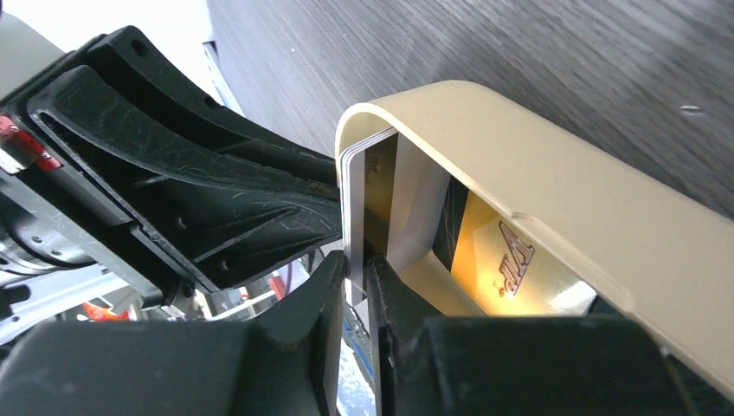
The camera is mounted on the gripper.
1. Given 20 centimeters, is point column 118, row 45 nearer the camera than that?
Yes.
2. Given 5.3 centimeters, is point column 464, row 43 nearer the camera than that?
No.
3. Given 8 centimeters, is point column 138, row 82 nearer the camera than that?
No.
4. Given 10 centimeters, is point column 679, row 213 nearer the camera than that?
Yes.
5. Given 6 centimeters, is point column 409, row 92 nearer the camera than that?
No.
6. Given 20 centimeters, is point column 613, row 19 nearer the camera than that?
Yes.
